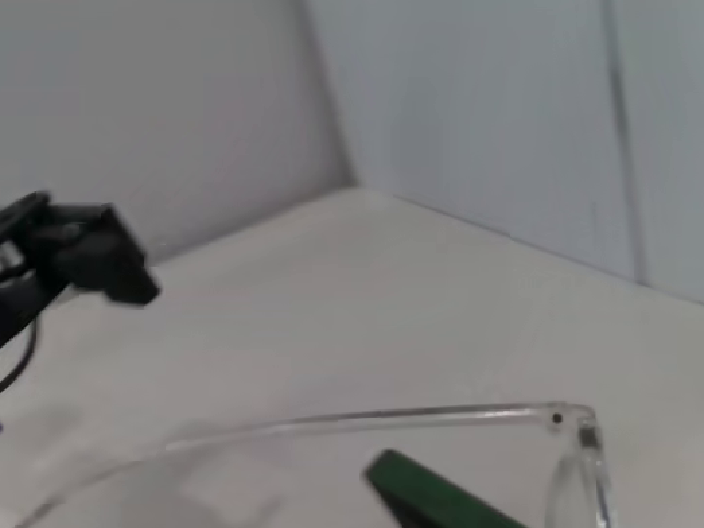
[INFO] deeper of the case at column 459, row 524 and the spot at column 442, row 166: spot at column 442, row 166
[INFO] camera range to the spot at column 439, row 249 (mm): 690
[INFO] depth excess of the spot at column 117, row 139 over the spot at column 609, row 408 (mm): 295
